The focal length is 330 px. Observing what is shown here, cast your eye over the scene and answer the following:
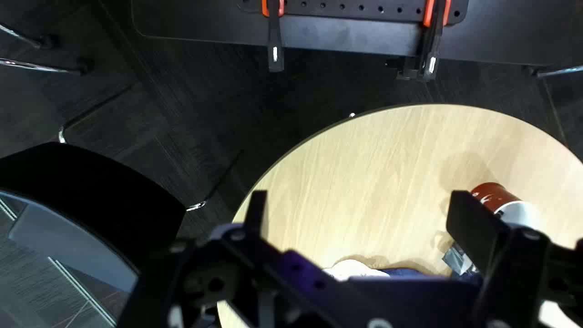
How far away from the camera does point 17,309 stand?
1711 mm

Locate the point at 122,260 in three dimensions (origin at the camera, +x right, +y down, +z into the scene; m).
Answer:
(-0.367, 0.204, 0.714)

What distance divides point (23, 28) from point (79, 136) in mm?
445

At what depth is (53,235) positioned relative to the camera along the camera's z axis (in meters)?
1.011

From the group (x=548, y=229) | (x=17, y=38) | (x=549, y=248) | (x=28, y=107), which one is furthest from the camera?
(x=28, y=107)

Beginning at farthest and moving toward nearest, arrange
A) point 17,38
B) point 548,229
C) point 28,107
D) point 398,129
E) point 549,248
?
point 28,107 > point 17,38 > point 548,229 > point 398,129 > point 549,248

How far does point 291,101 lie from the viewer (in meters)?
1.371

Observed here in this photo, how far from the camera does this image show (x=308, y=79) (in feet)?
4.410

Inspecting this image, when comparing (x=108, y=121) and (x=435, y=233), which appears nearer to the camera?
(x=435, y=233)

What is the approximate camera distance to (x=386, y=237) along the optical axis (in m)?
0.727

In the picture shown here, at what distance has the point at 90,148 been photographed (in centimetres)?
144.4

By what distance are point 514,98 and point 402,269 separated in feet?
3.349

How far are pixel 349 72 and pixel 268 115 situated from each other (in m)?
0.372

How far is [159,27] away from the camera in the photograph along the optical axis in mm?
487

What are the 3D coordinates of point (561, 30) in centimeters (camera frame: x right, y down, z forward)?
(36.6, -18.4, 45.9)

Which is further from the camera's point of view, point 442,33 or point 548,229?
point 548,229

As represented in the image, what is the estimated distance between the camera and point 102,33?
1.295m

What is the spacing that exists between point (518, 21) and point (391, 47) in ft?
0.559

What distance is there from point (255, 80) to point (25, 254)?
1400mm

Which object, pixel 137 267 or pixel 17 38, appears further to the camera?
pixel 17 38

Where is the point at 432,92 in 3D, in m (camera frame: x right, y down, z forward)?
(0.556, -0.292, 1.350)

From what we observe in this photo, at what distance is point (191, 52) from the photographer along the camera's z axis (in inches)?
51.91

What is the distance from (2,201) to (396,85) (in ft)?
5.960
